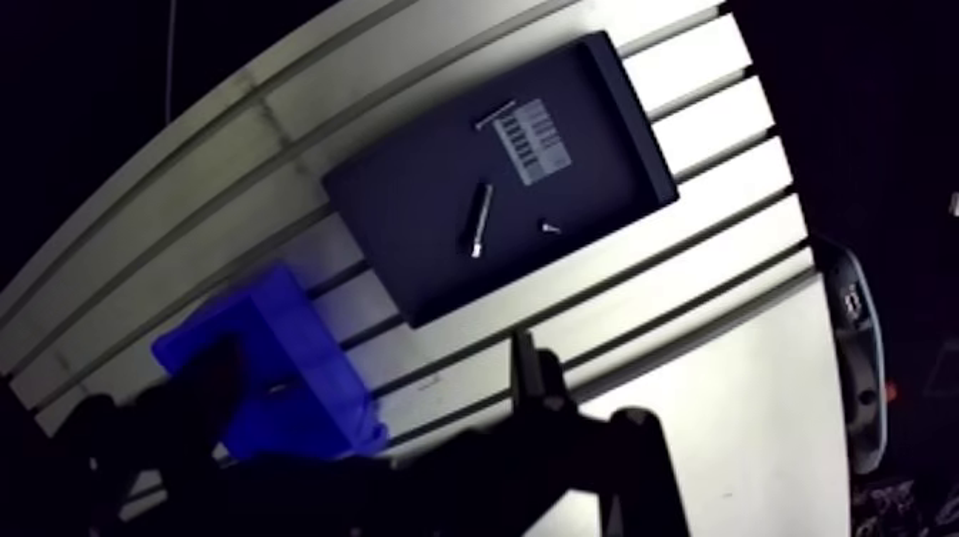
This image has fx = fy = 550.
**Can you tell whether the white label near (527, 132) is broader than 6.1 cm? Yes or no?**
No.

